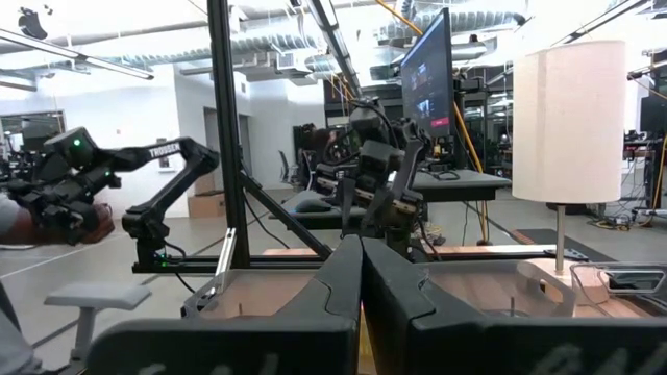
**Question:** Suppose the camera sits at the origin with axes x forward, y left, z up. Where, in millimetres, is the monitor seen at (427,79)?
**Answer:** (1189, -342, 386)

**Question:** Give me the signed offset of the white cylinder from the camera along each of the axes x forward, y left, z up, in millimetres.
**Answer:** (502, -360, 161)

